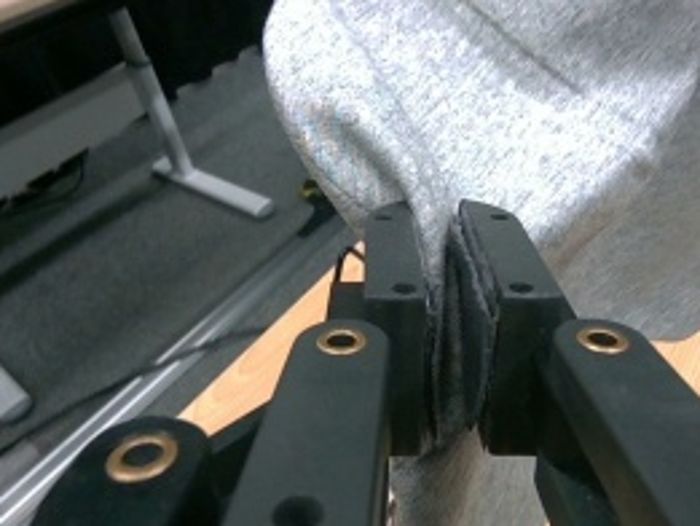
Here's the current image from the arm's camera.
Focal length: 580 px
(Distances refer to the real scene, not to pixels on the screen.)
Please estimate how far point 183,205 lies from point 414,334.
Looks like 70.4 in.
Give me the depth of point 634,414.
It's about 2.4 in away.
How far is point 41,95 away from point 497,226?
It comes to 79.9 in.
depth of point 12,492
Roughly 46.0 in.
